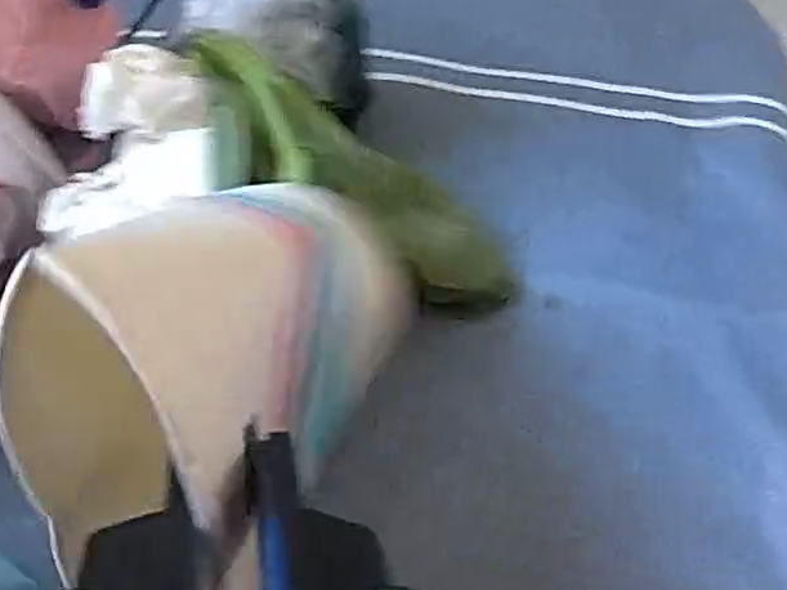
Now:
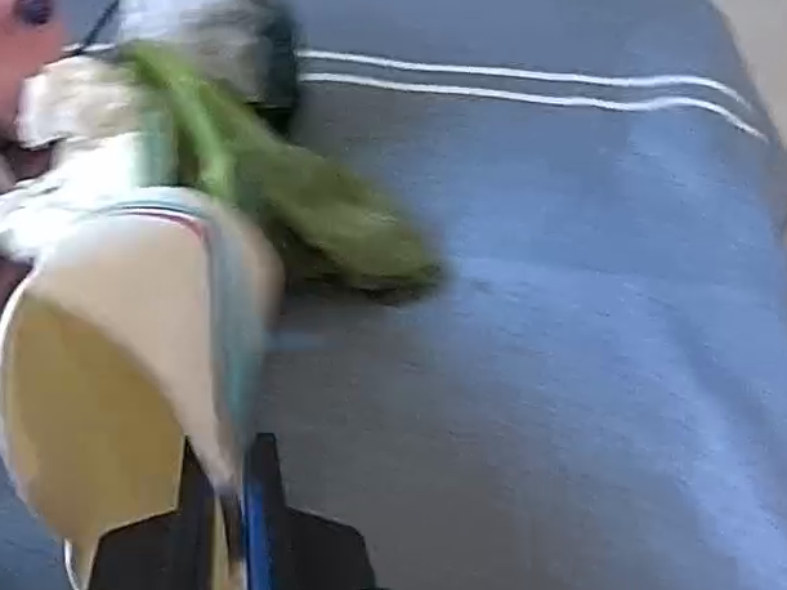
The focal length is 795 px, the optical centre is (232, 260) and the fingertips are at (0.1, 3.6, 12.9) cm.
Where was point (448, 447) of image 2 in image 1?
[520, 469]
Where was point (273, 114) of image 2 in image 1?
[343, 114]
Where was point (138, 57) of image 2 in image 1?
[204, 48]
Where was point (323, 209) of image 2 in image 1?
[398, 217]
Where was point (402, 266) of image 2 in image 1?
[476, 279]
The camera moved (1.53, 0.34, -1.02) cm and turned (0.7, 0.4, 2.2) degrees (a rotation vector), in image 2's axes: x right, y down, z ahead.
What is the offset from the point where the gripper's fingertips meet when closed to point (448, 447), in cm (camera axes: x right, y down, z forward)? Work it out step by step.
In image 1: (520, 469)
Lens distortion: too large to triangulate
Depth by eye ≈ 17.3 cm
Right of the camera ≈ 4.9 cm
Down from the camera ≈ 4.3 cm
Offset = (right, down, depth) − fingertips = (4.9, 4.3, 17.3) − (0.1, 3.6, 12.9) = (4.8, 0.7, 4.4) cm
Would closing now pinch that exact spot? no
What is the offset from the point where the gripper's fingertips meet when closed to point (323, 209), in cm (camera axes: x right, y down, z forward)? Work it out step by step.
In image 1: (398, 217)
Lens distortion: small
Without the rotation = (398, 217) rotated by (-0.7, -0.4, -2.2) degrees = (391, 221)
Shift in x = 391 − 323 = 68 px
Pixels from centre = 391 − 232 = 159 px
Depth = (focal length × move right − pixels from centre × move ahead) / shift = (795 × 1.53 − 159 × (-1.02)) / 68 = (1216.35 − (-162.18)) / 68 = 1378.53 / 68 = 20.3 cm
Right of the camera = (x − centre x) × depth / focal length = (323 − 232) × 20.3 / 795 = 2.3 cm
Down from the camera = (y − centre y) × depth / focal length = (209 − 260) × 20.3 / 795 = -1.3 cm
Offset = (right, down, depth) − fingertips = (2.3, -1.3, 20.3) − (0.1, 3.6, 12.9) = (2.2, -4.9, 7.4) cm
Would closing now pinch that exact spot? no
